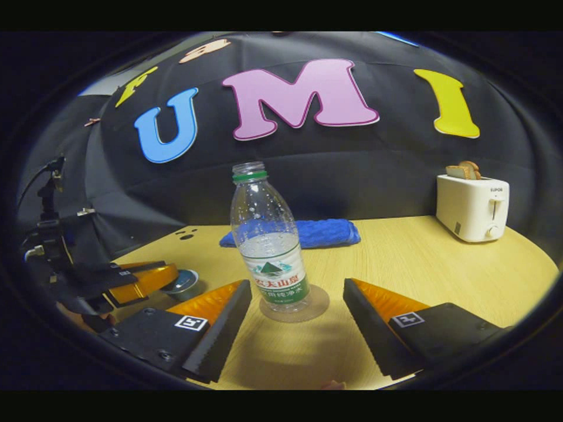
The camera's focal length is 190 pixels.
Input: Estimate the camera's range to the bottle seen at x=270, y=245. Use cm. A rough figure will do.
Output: 18 centimeters.
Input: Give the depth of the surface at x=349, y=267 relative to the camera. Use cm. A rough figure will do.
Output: 33 centimeters.
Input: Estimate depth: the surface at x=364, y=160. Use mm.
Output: 502 millimeters.
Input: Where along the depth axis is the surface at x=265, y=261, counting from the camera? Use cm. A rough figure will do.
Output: 19 centimeters.
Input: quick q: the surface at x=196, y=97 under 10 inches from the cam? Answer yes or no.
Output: No.
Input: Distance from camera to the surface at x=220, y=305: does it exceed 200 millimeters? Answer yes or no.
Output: No.
